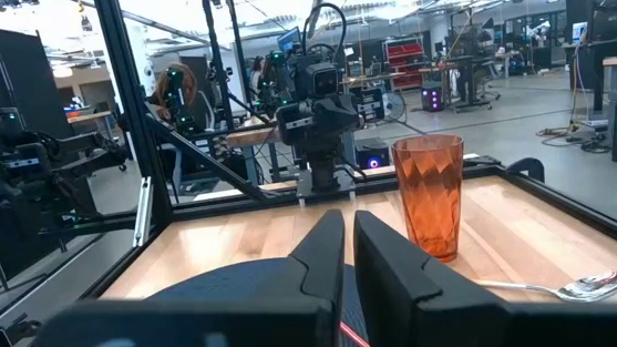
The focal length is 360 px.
- I need to know: is the point at x=558, y=155 nearer the camera than the point at x=371, y=222 is?
- No.
- Guess how far the point at x=50, y=106 is from the lens. I need it in meters. Roughly is fine.
- 2.9m.
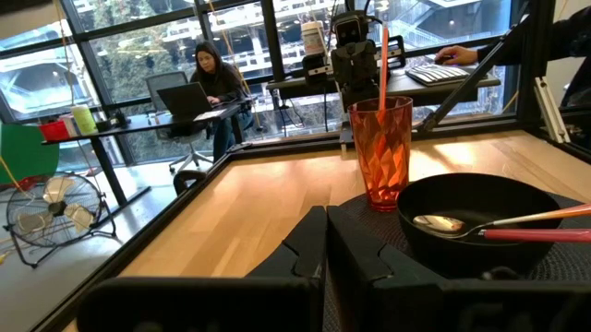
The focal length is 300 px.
- I need to know: is the point at x=72, y=158 nearer the camera than the point at x=72, y=309 is?
- No.
- Guess how far the point at x=392, y=223 is from the lens. I need it in meters. Roughly is fine.
- 0.4m.
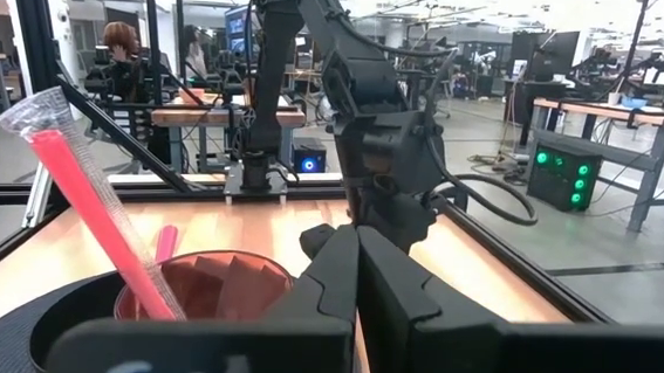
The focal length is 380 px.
- I need to know: is the point at x=289, y=4 nearer the camera than the point at x=416, y=175 is?
- No.
- Guess how far the point at x=165, y=139 is from the lens. I need it in meters. Roughly is fine.
- 2.0m.
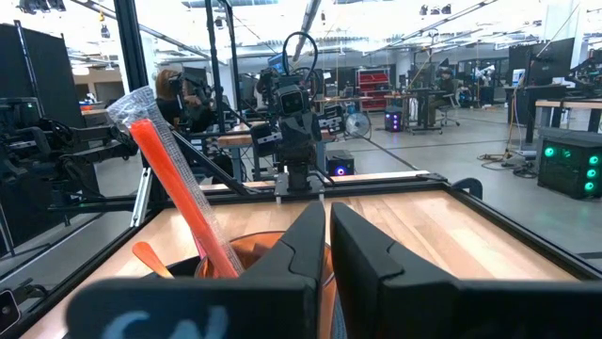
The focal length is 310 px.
- I need to know: is the point at x=440, y=69 nearer the camera than the point at x=269, y=15 is?
- No.
- Guess how far the point at x=499, y=263 is from the lens. I need it in meters. Roughly is fine.
- 0.5m.
